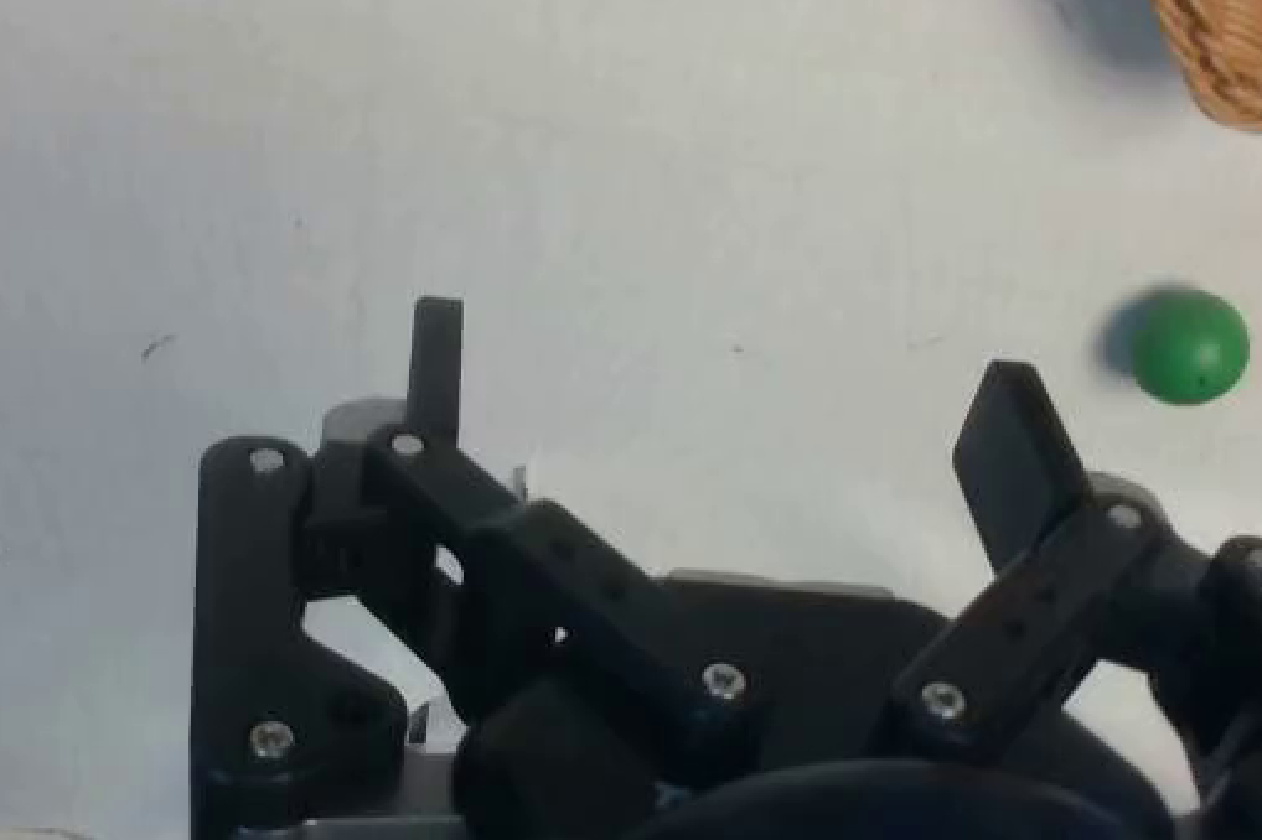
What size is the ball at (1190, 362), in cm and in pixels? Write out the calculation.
Physical span ≈ 4.2 cm
Edges: (1190, 291), (1190, 405)
Span in the image = 405 - 291 = 114 px
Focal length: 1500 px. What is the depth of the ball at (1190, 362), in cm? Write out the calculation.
Distance = focal length * physical span / span in the image = 1500 * 4.2 / 114 = 55.3 cm
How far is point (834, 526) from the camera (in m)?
0.659
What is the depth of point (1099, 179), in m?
0.553
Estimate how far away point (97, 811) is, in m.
0.758
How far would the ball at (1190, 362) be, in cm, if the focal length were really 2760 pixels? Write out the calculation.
Distance = focal length * physical span / span in the image = 2760 * 4.2 / 114 = 101.7 cm
